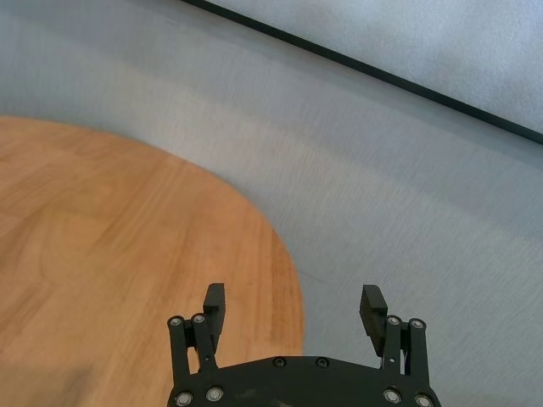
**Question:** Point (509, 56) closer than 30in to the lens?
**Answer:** yes

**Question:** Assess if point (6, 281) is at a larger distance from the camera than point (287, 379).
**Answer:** yes

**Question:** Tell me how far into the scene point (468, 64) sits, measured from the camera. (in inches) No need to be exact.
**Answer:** approx. 16in

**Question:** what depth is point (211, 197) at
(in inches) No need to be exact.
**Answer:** approx. 20in

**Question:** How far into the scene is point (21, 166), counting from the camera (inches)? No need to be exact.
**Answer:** approx. 17in

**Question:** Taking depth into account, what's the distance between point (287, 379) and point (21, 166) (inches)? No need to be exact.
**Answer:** approx. 18in

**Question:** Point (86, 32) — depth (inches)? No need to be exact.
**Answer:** approx. 22in

